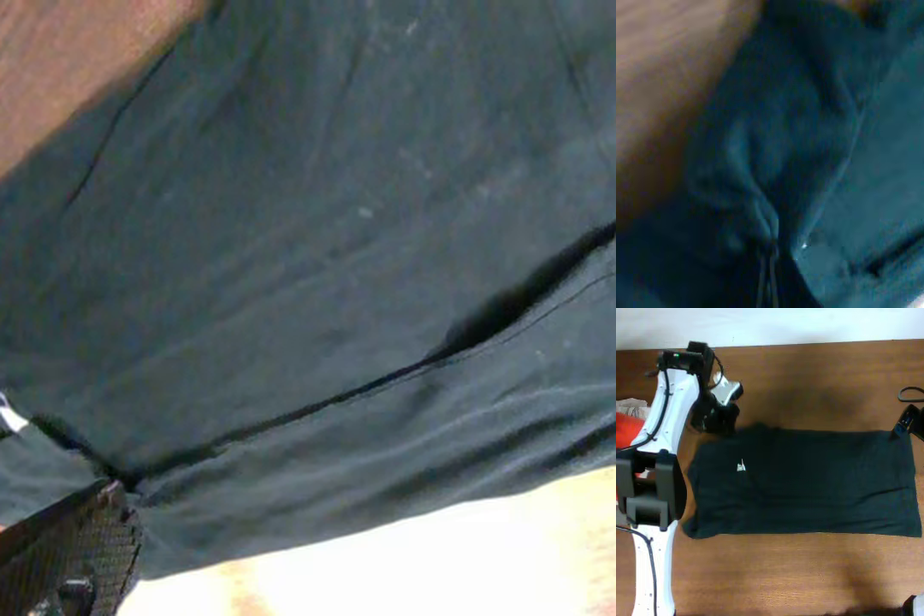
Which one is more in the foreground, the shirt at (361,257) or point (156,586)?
shirt at (361,257)
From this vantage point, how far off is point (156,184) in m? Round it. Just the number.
0.28
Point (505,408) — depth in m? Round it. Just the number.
0.26
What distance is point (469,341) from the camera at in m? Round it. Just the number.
0.25
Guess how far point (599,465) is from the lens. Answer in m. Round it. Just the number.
0.26
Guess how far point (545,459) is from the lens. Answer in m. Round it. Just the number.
0.26
